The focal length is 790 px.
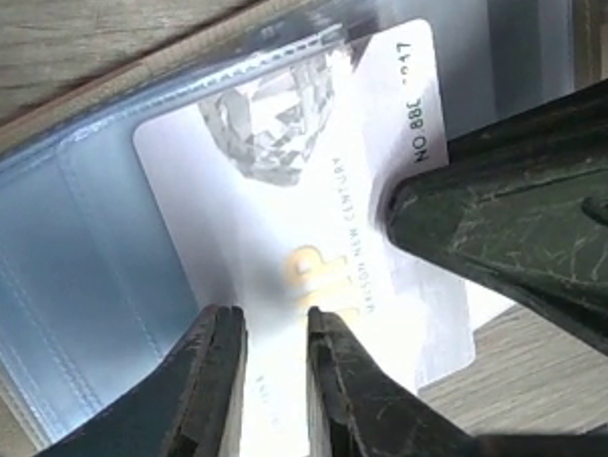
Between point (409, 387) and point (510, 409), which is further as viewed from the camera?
point (510, 409)

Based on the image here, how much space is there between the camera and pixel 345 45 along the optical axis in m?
0.140

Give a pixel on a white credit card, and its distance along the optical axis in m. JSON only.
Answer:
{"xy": [286, 176], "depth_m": 0.143}

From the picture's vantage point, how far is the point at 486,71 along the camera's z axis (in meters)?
0.169

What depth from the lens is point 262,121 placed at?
13.7 centimetres

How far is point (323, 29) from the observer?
139 millimetres

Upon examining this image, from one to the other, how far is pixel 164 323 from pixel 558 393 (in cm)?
15.3

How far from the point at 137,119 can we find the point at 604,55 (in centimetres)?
12.0

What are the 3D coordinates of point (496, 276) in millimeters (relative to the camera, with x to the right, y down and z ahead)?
(36, 9, 149)

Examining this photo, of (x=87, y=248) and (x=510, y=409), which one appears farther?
(x=510, y=409)

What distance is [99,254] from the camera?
134 mm

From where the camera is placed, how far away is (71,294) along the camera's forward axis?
13.4 cm

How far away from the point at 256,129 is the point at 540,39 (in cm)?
7.6

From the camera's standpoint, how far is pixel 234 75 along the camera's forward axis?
133 mm

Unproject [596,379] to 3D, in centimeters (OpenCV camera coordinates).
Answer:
(9.6, 5.0, 26.2)

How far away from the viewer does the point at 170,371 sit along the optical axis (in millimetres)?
106

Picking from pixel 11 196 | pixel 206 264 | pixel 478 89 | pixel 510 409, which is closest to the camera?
pixel 11 196
